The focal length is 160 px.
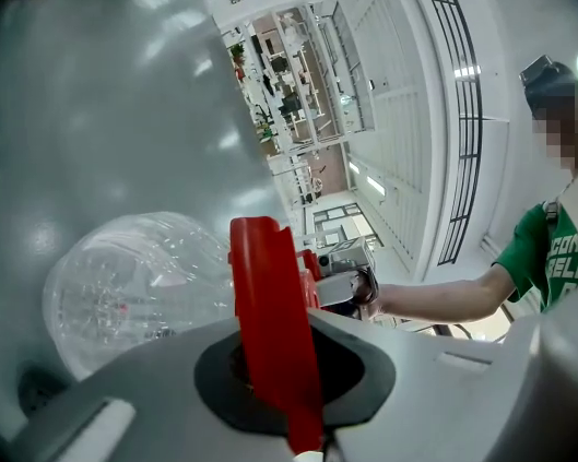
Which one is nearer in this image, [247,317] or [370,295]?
[247,317]

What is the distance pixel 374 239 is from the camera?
543.1 cm

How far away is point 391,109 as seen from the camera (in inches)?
108.28

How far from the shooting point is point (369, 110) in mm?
1798

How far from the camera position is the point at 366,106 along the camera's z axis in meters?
1.835

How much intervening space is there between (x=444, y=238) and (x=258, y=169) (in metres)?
3.555

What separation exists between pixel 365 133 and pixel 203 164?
2.101 metres

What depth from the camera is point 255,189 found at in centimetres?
157.2

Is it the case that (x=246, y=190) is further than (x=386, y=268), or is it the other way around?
(x=386, y=268)

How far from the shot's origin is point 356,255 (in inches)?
10.13

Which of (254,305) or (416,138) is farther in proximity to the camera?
(416,138)

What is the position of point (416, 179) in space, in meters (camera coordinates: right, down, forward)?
(2.639, -1.069, 2.833)

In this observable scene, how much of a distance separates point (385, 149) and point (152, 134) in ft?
15.873

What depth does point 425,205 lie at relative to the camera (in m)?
2.360

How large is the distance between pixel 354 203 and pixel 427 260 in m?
4.563

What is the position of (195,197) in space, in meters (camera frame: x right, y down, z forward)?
(-0.467, -0.169, 0.750)

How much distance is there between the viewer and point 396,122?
282.1cm

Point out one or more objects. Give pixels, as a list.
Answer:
- jug (138,279)
